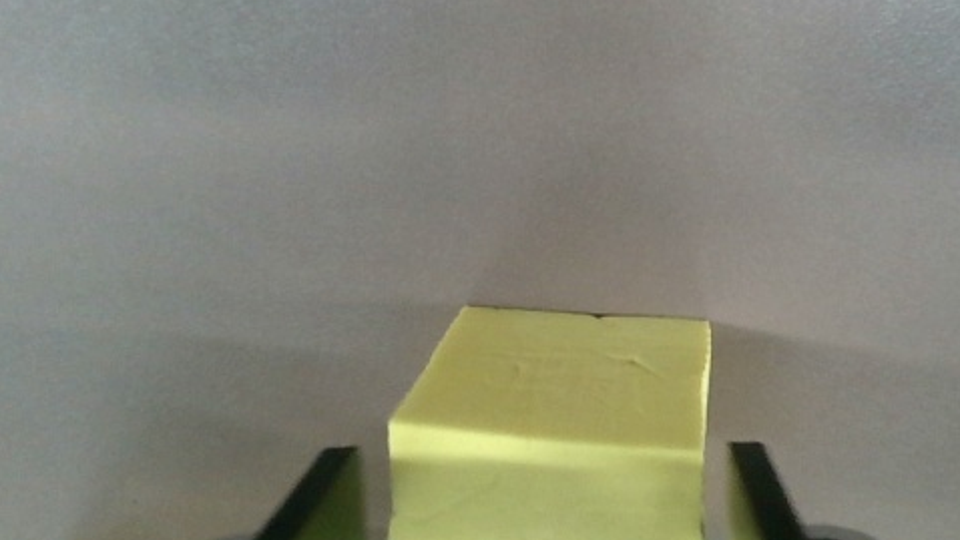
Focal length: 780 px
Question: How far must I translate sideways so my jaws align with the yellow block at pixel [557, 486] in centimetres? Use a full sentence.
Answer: For the fingers to line up with the yellow block at pixel [557, 486], the hand should shift 0.4 cm to the right.

